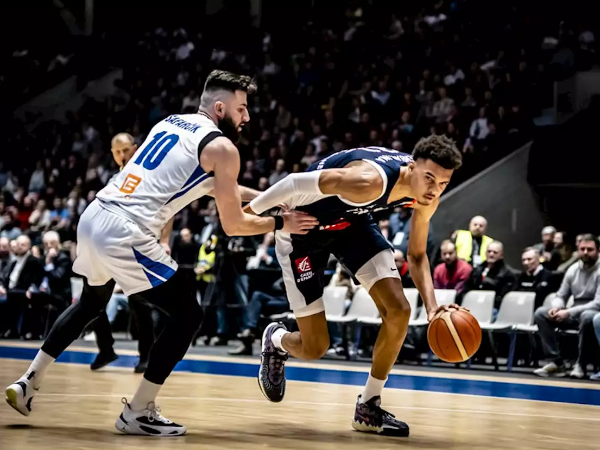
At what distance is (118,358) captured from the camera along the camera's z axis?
938 centimetres

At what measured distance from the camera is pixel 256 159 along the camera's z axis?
14819 millimetres

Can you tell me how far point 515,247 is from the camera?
12.6m

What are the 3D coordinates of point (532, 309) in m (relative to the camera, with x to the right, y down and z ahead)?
(2.27, 0.82, 9.26)

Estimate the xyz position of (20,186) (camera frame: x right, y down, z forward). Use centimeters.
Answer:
(-518, -72, 1750)

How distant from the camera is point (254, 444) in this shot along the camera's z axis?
414cm

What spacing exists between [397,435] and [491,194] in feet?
27.8

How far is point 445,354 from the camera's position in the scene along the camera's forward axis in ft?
15.3

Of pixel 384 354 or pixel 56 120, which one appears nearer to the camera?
pixel 384 354

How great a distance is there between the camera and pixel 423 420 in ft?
17.3

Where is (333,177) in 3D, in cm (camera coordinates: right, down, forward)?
(16, -23, 458)

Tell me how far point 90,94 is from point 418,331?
42.0 feet

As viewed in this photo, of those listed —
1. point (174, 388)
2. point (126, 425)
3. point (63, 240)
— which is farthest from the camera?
point (63, 240)

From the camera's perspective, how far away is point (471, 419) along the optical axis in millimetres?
5303

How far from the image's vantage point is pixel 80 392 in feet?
20.2

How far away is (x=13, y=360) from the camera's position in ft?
29.2

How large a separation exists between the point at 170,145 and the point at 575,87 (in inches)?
385

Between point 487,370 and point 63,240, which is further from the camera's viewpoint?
point 63,240

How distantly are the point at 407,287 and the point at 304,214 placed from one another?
239 inches

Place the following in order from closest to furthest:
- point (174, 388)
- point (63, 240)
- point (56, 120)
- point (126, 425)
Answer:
point (126, 425) → point (174, 388) → point (63, 240) → point (56, 120)

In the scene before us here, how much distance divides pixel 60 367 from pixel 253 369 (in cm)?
171

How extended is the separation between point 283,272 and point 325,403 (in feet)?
3.55
